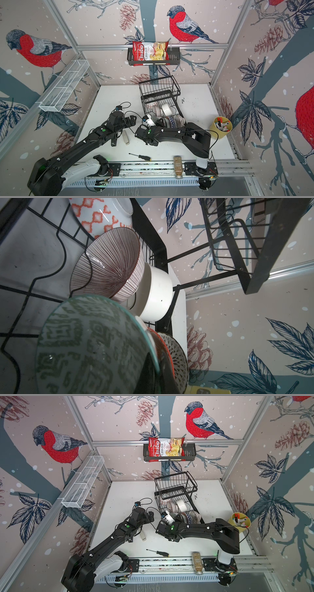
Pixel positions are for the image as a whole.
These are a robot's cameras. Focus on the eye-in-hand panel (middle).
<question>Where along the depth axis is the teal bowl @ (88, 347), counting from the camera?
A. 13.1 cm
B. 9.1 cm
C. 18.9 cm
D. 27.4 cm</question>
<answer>A</answer>
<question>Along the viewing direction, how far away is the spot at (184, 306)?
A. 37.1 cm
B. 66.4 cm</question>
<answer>B</answer>
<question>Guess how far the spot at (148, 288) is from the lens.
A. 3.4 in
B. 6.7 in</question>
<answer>B</answer>
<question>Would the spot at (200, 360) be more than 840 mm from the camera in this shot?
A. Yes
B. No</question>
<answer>B</answer>
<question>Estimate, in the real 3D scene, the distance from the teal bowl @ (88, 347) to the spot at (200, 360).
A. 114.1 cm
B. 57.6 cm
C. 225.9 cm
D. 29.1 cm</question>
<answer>B</answer>
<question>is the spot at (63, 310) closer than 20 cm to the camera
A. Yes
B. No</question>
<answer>A</answer>
